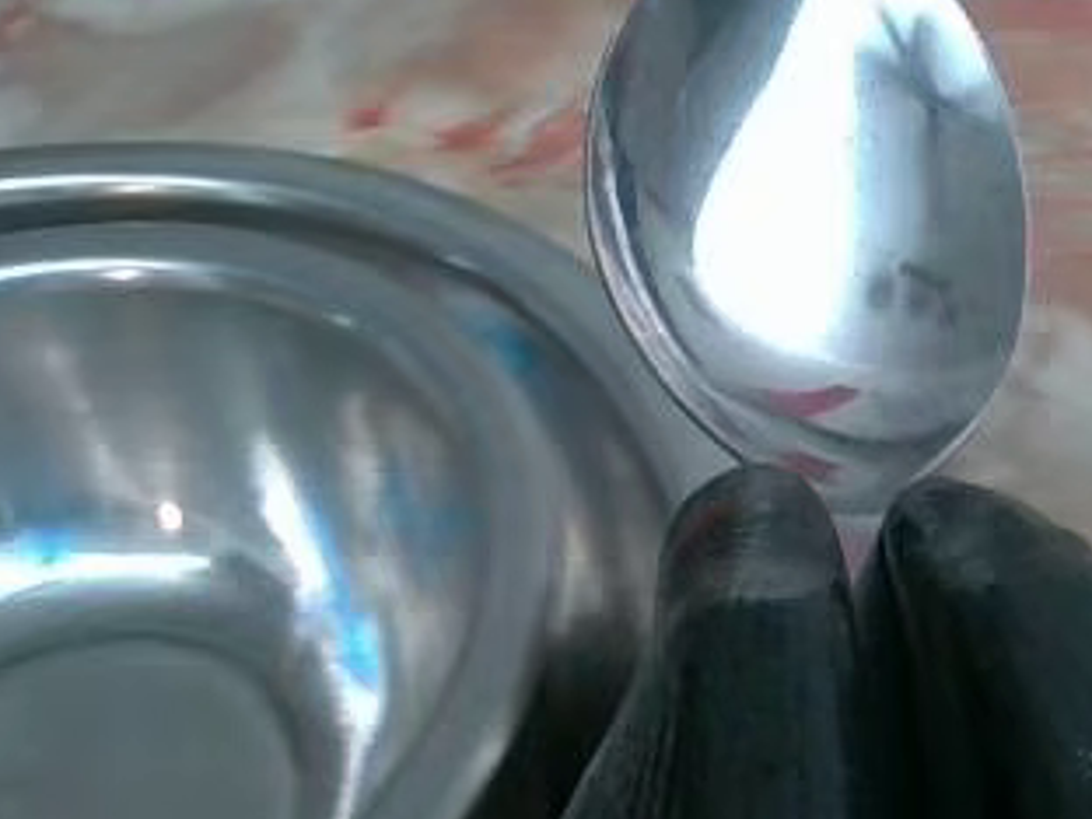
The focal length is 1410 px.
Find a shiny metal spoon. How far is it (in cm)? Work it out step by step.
Pixel: (803, 138)
Edges: (631, 11), (999, 380)
Span in pixels = √((999 − 631)² + (380 − 11)²) = 521 px
Real span ≈ 5.0 cm
Distance = focal length × real span / span in pixels = 1410 × 5.0 / 521 = 13.5 cm
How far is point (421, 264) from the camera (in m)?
0.143
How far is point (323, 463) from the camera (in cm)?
13.8
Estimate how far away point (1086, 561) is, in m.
0.080
